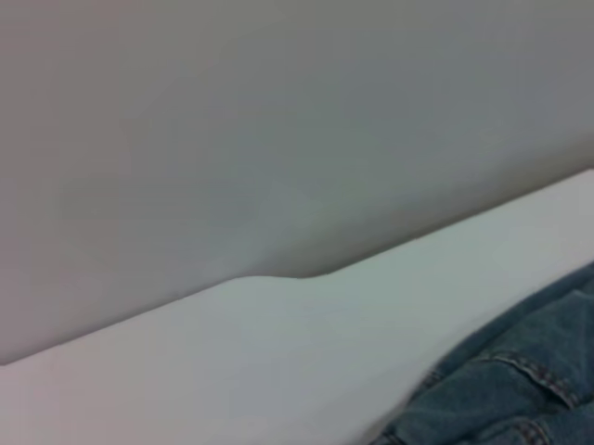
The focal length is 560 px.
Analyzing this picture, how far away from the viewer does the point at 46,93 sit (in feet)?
0.808

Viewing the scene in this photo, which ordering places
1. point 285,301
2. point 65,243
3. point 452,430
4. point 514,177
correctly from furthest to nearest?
1. point 514,177
2. point 285,301
3. point 65,243
4. point 452,430

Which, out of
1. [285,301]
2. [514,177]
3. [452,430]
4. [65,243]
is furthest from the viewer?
[514,177]

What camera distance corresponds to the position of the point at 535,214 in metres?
0.396

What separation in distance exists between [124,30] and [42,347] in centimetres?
19.5

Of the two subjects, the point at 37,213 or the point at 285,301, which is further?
the point at 285,301

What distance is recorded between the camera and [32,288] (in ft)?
1.008

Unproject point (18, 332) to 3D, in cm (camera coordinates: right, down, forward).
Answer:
(-15.2, 6.0, 32.0)

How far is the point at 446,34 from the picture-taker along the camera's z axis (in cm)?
31.5

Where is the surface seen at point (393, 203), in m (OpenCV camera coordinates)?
(0.072, -0.015, 0.393)

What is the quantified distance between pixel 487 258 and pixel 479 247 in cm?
1.0

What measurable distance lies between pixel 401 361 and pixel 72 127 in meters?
0.209

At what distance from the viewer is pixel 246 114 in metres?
0.295

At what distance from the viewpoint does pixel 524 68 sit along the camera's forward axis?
360 millimetres

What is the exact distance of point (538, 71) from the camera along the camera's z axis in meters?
0.367

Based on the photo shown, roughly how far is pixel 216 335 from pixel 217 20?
175mm

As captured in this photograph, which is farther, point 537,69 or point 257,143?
point 537,69

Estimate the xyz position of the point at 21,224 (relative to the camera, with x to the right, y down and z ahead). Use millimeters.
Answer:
(-132, 0, 280)

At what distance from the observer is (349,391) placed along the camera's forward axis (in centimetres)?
30.4

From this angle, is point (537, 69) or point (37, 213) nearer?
point (37, 213)

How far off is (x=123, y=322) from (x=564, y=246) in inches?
11.21

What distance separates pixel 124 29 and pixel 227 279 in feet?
0.571

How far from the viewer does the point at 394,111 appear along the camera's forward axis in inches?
13.28
